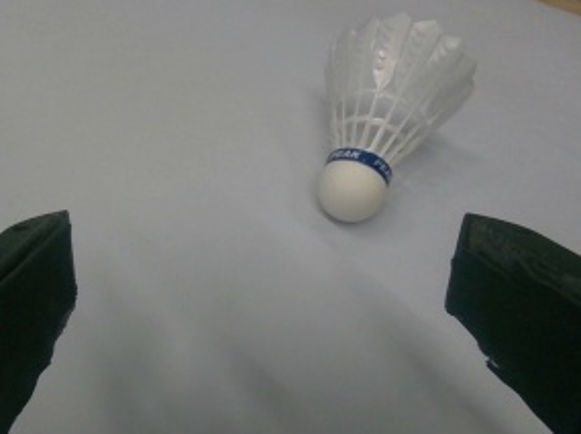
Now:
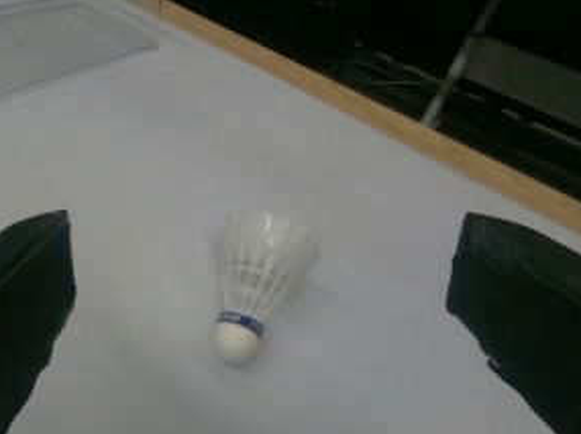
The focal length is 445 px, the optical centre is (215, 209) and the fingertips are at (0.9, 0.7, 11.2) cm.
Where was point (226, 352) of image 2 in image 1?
[337, 204]
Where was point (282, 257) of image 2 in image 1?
[422, 77]
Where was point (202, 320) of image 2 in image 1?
[301, 176]
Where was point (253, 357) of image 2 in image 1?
[376, 211]
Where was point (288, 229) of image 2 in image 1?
[433, 35]
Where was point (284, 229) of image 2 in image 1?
[427, 35]
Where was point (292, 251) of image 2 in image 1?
[438, 68]
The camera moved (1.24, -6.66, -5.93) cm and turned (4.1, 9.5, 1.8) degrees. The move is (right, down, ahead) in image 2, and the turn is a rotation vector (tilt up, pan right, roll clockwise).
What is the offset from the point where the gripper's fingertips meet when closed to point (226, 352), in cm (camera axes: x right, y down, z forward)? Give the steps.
In image 1: (337, 204)
Lens distortion: small
Without the rotation = (337, 204) rotated by (-4.1, -9.5, -1.8) degrees = (261, 233)
Parallax in y = 233 - 352 = -119 px
Pixels from centre = 233 - 209 = 24 px
Depth = (focal length * move down - pixels from centre * move ahead) / parallax = (445 * (-6.66) - 24 * (-5.93)) / (-119) = (-2963.7 - (-142.32)) / (-119) = -2821.38 / (-119) = 23.7 cm
Right of the camera = (x - centre x) * depth / focal length = (226 - 215) * 23.7 / 445 = 0.6 cm
Down from the camera = (y - centre y) * depth / focal length = (352 - 209) * 23.7 / 445 = 7.6 cm
From the fingertips = (right, down, depth) - fingertips = (0.6, 7.6, 23.7) - (0.9, 0.7, 11.2) = (-0.3, 6.9, 12.5) cm
Between the fingers? no
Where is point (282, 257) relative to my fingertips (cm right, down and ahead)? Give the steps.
In image 1: (422, 77)
Lens distortion: small
Without the rotation = (422, 77) rotated by (-4.1, -9.5, -1.8) degrees = (332, 113)
Parallax in y = 113 - 257 = -144 px
Pixels from centre = 113 - 209 = -96 px
Depth = (focal length * move down - pixels from centre * move ahead) / parallax = (445 * (-6.66) - (-96) * (-5.93)) / (-144) = (-2963.7 - 569.28) / (-144) = -3532.98 / (-144) = 24.5 cm
Right of the camera = (x - centre x) * depth / focal length = (282 - 215) * 24.5 / 445 = 3.7 cm
Down from the camera = (y - centre y) * depth / focal length = (257 - 209) * 24.5 / 445 = 2.6 cm
From the fingertips = (right, down, depth) - fingertips = (3.7, 2.6, 24.5) - (0.9, 0.7, 11.2) = (2.8, 1.9, 13.3) cm
Between the fingers? no
